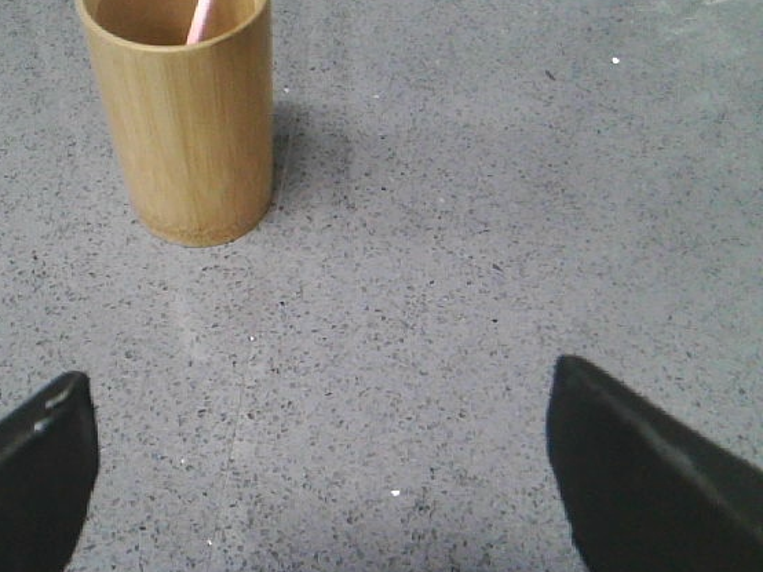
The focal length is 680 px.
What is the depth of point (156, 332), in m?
0.329
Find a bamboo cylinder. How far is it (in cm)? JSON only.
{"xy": [189, 108], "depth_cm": 28.0}
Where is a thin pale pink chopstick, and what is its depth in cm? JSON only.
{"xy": [204, 10], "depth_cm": 30.8}
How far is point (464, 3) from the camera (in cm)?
51.4
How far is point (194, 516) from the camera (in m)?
0.279
